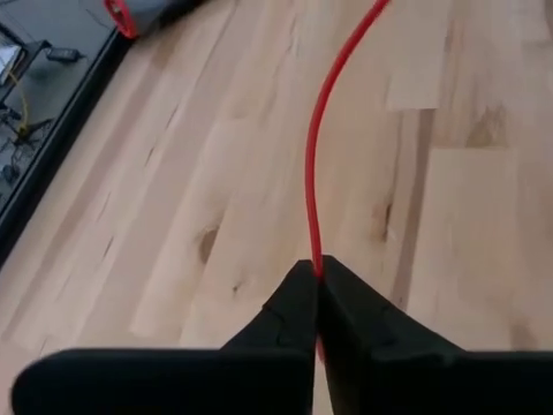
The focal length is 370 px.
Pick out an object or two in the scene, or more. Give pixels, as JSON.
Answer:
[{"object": "thin red cord", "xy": [312, 138]}, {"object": "single red cord", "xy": [315, 262]}]

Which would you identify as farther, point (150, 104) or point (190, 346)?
point (150, 104)

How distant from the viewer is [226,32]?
384 mm

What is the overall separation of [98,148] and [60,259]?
121 millimetres

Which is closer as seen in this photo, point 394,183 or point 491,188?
point 491,188

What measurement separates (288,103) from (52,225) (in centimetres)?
24.7

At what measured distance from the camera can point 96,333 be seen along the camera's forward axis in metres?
0.267

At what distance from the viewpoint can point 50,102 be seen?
7.762 ft

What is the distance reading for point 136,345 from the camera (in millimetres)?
248

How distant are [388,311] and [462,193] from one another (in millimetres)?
161

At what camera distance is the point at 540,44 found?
22.8 centimetres

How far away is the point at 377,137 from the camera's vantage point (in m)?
0.246

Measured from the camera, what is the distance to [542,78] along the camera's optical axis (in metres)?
0.217

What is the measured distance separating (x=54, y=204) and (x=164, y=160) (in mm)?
130

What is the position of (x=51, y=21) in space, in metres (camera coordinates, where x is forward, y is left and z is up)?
(2.943, 1.764, 1.458)

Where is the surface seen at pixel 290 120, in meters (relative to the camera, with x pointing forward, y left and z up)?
(0.286, -0.011, 0.067)

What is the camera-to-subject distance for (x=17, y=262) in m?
0.346

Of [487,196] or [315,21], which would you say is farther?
[315,21]
